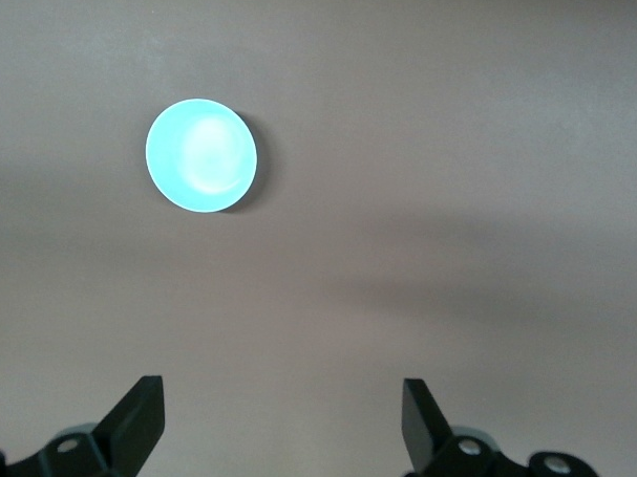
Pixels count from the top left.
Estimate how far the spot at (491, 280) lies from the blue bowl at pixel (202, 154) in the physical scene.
Close to 0.382 meters.
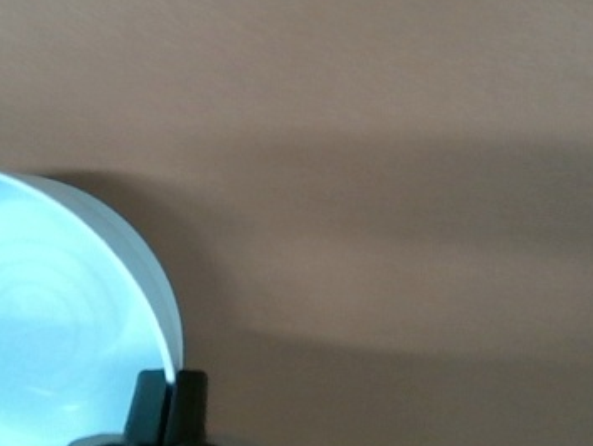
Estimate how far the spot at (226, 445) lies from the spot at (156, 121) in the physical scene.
Close to 0.100 meters.
